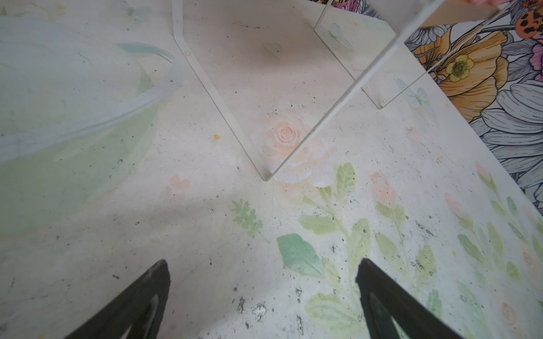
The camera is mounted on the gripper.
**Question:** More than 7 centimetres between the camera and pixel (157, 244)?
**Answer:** Yes

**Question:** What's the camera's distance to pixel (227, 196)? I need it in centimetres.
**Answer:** Approx. 17.8 centimetres

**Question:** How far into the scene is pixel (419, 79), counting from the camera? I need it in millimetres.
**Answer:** Approx. 499 millimetres

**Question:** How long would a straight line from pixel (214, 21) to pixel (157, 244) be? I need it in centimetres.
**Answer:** Approx. 29.0 centimetres

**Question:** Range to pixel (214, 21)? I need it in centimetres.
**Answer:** Approx. 28.3 centimetres

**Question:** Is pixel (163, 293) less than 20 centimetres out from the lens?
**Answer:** Yes

